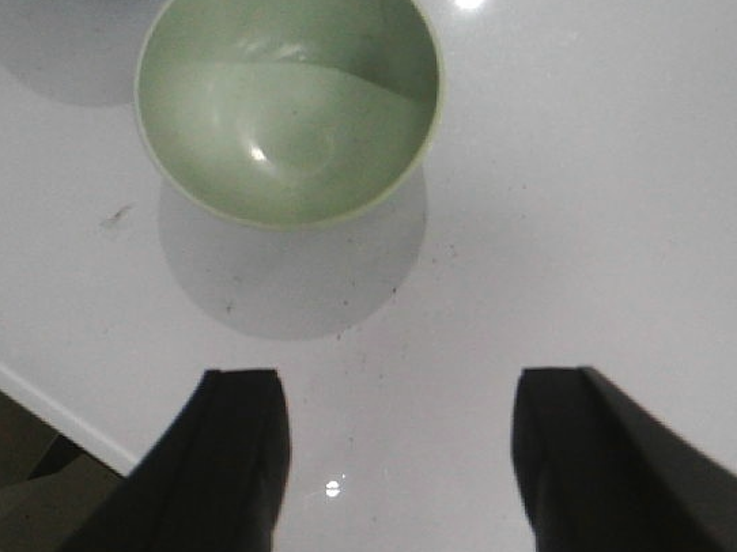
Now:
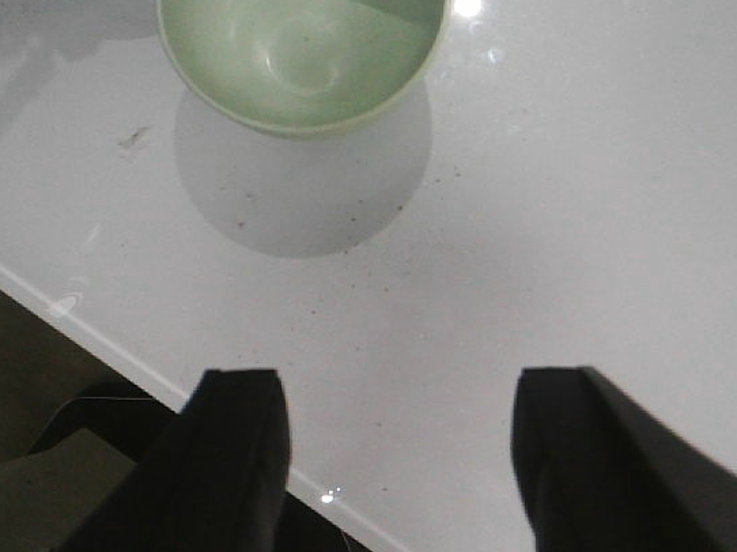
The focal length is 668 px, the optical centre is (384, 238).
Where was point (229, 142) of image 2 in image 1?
[215, 220]
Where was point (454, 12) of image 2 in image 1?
[448, 78]
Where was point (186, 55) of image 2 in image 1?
[167, 144]
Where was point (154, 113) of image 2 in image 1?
[137, 190]
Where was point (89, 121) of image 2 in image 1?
[69, 200]
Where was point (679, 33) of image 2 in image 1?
[683, 96]
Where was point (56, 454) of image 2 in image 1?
[55, 485]
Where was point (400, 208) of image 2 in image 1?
[394, 288]
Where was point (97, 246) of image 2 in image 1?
[80, 334]
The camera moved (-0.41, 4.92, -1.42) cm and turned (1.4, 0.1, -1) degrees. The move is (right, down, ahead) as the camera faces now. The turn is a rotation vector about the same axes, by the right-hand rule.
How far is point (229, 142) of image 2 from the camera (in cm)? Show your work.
Same point in image 1: (215, 220)
Lens distortion: small
Without the rotation = (215, 220) rotated by (-1.4, -0.1, 1) degrees = (214, 233)
Parallax in y = 233 - 142 = 91 px
Pixels from centre = 233 - 238 = -5 px
Depth = (focal length × move down - pixels from centre × move ahead) / parallax = (668 × 4.92 - (-5) × (-1.42)) / 91 = (3286.56 - 7.1) / 91 = 3279.46 / 91 = 36.0 cm
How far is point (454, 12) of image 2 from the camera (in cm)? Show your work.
Same point in image 1: (448, 78)
Lens distortion: small
Without the rotation = (448, 78) rotated by (-1.4, -0.1, 1) degrees = (449, 96)
Parallax in y = 96 - 12 = 84 px
Pixels from centre = 96 - 238 = -142 px
Depth = (focal length × move down - pixels from centre × move ahead) / parallax = (668 × 4.92 - (-142) × (-1.42)) / 84 = (3286.56 - 201.64) / 84 = 3084.92 / 84 = 36.7 cm
